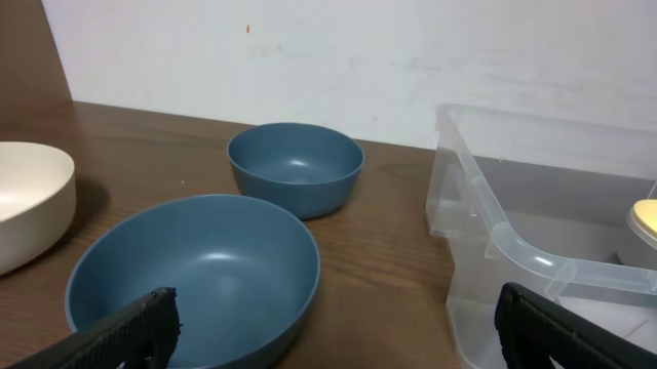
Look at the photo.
| gripper tip distance to the container seen at x=541, y=179 | 42.2 cm |
| gap fingertips the white bowl seen at x=37, y=167 | 40.1 cm |
